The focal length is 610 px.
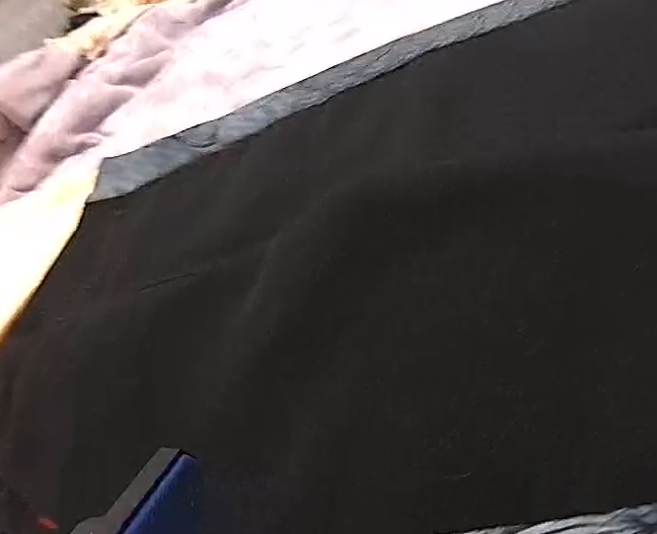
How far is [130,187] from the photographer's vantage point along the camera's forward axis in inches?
17.93

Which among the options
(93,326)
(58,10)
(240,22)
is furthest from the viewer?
(58,10)

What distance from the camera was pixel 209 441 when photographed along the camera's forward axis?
0.696 feet

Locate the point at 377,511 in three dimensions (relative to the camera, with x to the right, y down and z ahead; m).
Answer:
(0.012, 0.068, 0.160)

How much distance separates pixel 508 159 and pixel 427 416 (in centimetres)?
8.9

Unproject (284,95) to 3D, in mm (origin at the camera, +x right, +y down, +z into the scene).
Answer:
(-33, -117, 408)

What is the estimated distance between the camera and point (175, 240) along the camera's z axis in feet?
1.13

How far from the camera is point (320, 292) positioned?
215 mm

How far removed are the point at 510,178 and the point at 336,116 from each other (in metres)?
0.18

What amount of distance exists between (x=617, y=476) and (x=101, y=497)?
198mm

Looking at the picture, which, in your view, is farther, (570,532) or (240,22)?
(240,22)

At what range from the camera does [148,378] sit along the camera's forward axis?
252mm

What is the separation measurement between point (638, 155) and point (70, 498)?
0.26m

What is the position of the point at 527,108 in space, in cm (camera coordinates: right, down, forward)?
(8.7, -7.2, 25.4)

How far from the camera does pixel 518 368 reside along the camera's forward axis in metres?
0.16

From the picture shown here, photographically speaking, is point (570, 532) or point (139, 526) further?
point (570, 532)

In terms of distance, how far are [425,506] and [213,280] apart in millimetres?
153

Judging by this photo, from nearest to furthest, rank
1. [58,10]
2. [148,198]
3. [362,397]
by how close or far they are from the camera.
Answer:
[362,397]
[148,198]
[58,10]

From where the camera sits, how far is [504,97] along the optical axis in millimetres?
270

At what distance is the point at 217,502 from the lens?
0.636 ft

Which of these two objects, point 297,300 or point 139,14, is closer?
point 297,300

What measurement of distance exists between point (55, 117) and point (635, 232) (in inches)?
30.34

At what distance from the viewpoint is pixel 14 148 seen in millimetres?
786
